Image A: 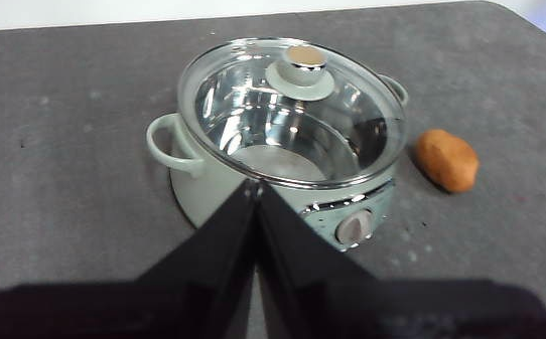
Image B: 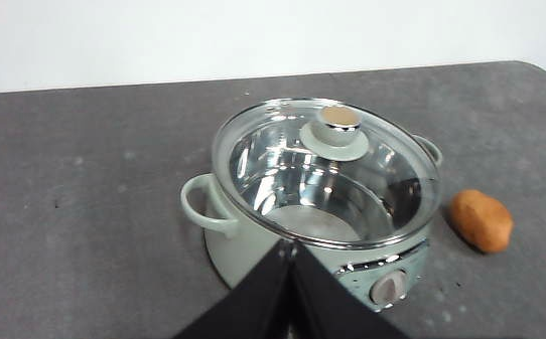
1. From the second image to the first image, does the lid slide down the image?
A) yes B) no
B)
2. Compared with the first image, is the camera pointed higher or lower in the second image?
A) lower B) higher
B)
